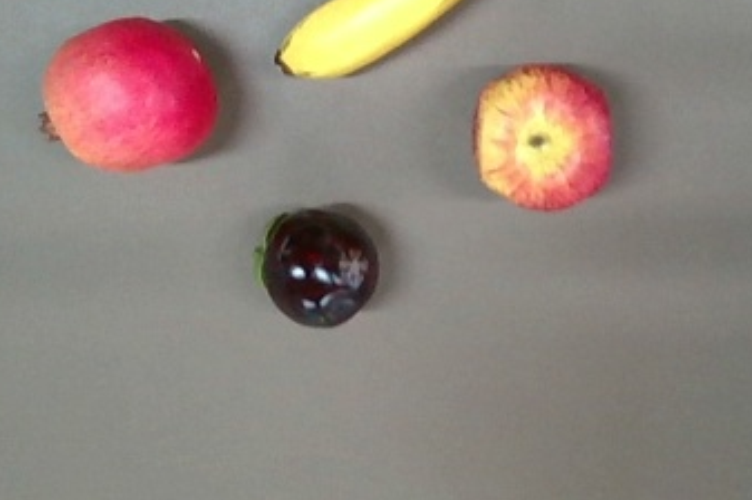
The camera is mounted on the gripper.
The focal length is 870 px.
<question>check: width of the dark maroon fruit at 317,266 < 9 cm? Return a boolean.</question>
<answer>true</answer>
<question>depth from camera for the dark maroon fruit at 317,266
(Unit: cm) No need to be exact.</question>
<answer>It's 43 cm away.</answer>
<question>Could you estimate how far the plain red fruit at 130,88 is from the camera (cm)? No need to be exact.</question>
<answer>I'd estimate 40 cm.</answer>
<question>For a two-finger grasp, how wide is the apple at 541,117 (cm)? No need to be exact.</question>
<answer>6 cm, roughly.</answer>
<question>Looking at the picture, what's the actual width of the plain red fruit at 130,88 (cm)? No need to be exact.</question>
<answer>That'd be about 8 cm.</answer>
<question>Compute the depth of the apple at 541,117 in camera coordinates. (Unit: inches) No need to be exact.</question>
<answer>The depth is 16 in.</answer>
